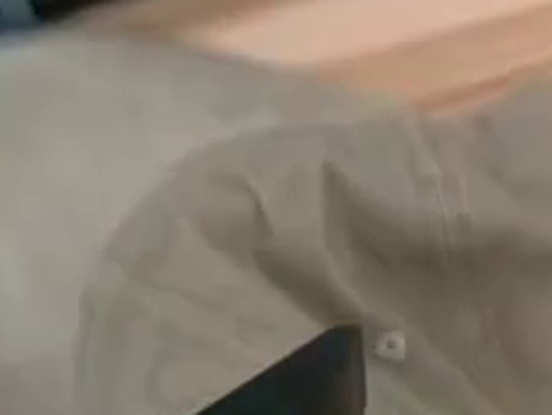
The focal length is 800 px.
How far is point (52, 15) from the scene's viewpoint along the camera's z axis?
282mm

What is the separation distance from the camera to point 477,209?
0.710 feet

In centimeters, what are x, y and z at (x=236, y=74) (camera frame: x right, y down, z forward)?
(-1.1, -4.1, 25.9)

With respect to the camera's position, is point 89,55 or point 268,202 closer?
point 268,202

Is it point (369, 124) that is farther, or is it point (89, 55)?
point (89, 55)

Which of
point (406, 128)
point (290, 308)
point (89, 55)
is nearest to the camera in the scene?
point (290, 308)

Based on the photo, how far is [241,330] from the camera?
20.1cm

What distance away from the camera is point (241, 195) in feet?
0.705

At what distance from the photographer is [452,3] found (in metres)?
0.270

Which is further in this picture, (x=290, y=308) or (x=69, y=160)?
(x=69, y=160)

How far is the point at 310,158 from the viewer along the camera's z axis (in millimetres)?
220

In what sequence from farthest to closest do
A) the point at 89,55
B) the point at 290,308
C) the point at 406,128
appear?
the point at 89,55
the point at 406,128
the point at 290,308

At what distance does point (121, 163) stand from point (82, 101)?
26 mm

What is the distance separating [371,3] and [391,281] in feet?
0.347

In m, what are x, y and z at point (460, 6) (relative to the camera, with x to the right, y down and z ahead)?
(0.063, -0.070, 0.269)

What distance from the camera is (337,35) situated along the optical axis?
274mm

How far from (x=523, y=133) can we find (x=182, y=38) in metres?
0.120

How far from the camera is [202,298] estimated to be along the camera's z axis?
0.669 feet

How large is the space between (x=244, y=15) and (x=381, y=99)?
0.196 feet

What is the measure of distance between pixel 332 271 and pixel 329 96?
0.063 meters

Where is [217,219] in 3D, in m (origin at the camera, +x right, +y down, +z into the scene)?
(-0.014, 0.003, 0.211)

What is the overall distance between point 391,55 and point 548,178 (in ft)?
0.248

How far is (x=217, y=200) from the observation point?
21.4 cm
